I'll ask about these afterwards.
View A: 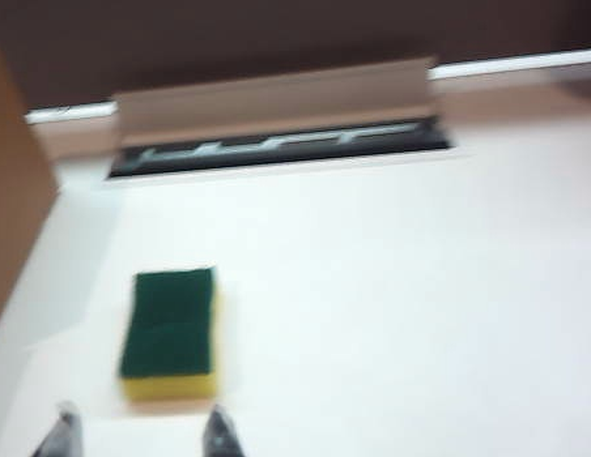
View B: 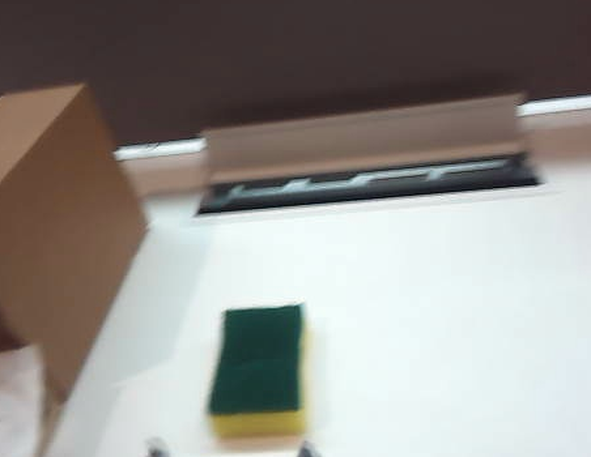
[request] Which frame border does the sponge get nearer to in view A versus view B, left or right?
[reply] left
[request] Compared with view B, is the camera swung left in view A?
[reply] no
